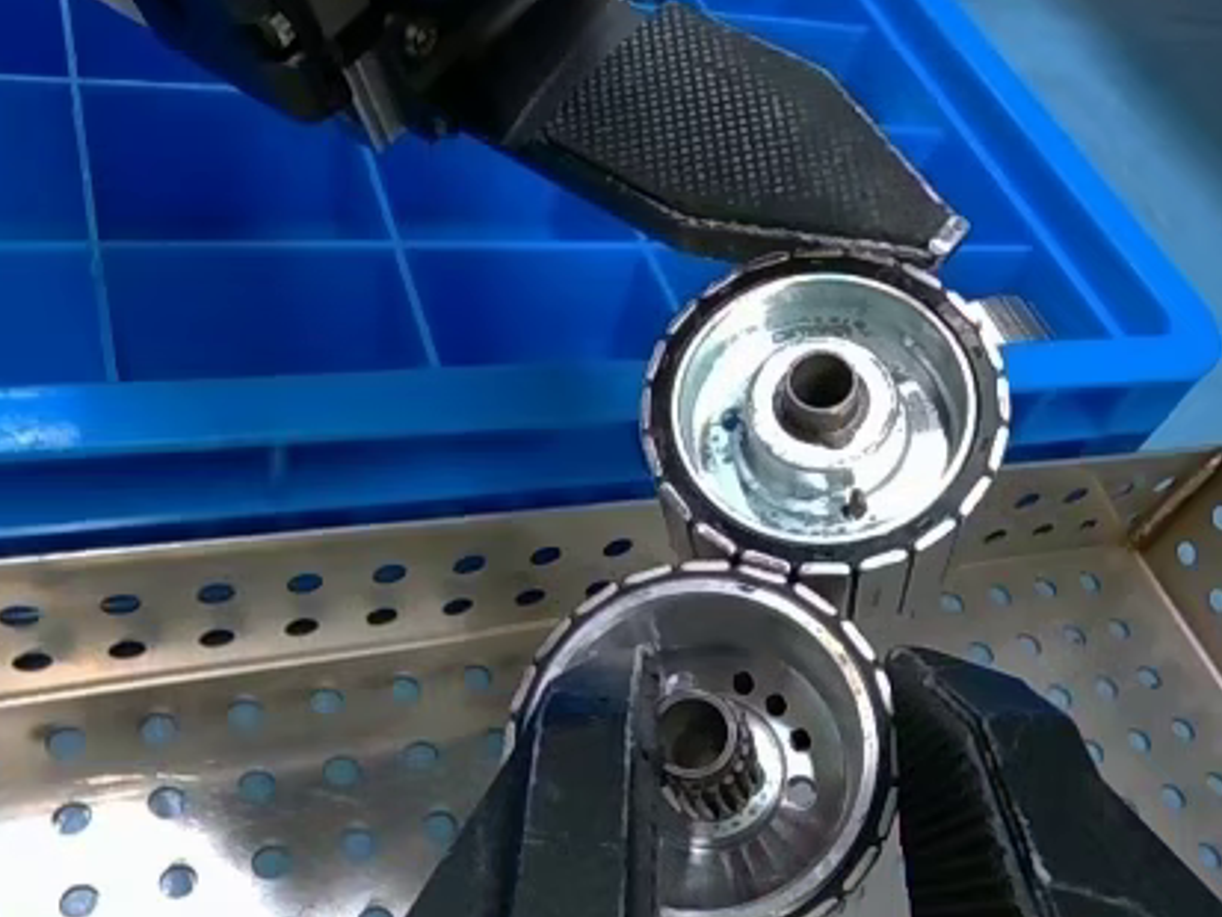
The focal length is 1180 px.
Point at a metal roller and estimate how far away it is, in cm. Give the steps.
Pixel: (826, 391)
Edge pixels: (652, 359), (988, 481)
Size in the image = sqrt((988 - 652)^2 + (481 - 359)^2) = 357 px
True size: about 3.5 cm
Depth = focal length * true size / size in the image = 1180 * 3.5 / 357 = 11.6 cm
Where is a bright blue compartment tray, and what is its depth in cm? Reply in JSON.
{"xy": [45, 291], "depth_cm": 21.3}
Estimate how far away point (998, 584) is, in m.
0.278
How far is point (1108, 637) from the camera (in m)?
0.276
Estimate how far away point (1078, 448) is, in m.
0.271
